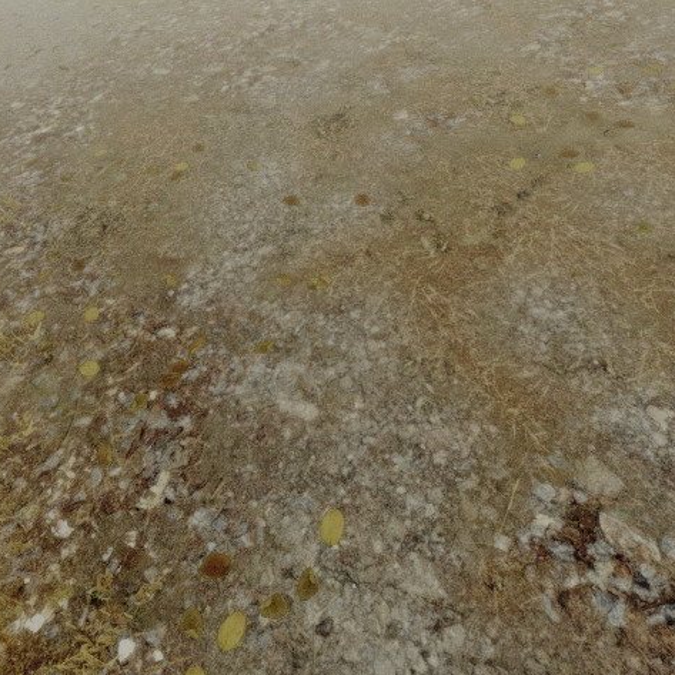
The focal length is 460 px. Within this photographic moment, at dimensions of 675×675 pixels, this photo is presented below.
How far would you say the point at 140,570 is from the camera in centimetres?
216

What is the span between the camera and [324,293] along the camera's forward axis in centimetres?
294

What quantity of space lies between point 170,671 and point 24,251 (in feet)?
11.0

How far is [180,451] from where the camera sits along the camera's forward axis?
8.10 ft

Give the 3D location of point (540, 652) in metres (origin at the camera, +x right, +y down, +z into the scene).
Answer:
(0.75, 1.17, 1.76)

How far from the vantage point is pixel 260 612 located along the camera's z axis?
197cm

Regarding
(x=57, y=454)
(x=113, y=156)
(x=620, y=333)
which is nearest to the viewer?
(x=620, y=333)

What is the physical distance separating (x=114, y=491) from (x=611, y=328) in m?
2.76

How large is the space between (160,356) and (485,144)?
9.44ft

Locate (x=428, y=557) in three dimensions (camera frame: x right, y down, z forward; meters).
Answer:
(0.39, 0.93, 1.99)

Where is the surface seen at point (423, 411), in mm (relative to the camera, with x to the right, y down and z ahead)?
(440, 377, 2369)

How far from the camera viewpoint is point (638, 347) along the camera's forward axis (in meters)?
2.37

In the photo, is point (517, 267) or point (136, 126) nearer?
point (517, 267)

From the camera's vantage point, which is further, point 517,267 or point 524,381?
point 517,267

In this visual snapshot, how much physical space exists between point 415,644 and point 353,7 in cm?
648

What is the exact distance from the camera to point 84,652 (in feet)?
5.99

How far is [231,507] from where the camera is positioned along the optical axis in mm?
2256

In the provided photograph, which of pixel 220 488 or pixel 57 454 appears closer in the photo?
pixel 220 488

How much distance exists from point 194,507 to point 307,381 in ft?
2.79

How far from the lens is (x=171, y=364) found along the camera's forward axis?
2.82 metres

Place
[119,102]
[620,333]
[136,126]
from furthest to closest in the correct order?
[119,102]
[136,126]
[620,333]

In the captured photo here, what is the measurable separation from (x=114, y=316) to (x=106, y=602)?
69.5 inches

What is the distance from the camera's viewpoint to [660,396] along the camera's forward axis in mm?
2211
